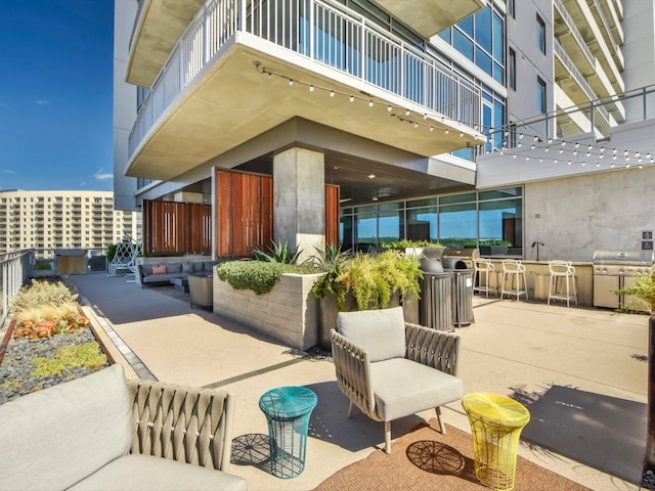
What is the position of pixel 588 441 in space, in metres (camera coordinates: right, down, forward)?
(2.07, 1.55, 2.58)

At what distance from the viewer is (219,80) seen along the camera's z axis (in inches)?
194

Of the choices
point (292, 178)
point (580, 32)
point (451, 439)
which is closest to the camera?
point (451, 439)

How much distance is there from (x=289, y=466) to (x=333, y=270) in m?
2.82

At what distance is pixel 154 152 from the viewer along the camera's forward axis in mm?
8844

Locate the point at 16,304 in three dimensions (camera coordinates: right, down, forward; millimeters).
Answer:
(-6310, 1195, 6641)

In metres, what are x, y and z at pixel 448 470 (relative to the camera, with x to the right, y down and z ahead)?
(0.84, 1.55, 2.26)

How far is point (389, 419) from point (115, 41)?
2222 centimetres

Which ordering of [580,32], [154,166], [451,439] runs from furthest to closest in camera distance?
[580,32] > [154,166] > [451,439]

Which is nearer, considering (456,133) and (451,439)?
(451,439)

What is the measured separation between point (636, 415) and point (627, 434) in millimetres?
425

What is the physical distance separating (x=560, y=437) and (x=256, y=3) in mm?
8379

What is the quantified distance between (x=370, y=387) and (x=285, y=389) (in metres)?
0.68

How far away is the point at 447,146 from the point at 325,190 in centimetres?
334

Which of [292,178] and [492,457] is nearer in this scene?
[492,457]

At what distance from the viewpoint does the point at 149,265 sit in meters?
11.3

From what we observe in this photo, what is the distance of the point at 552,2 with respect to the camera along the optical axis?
620 inches

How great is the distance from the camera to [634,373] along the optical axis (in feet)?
12.8

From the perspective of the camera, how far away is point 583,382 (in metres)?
3.67

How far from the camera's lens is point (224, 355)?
15.0 feet

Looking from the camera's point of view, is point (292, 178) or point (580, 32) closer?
point (292, 178)

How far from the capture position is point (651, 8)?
2542cm

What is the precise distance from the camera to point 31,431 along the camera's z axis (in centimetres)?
140
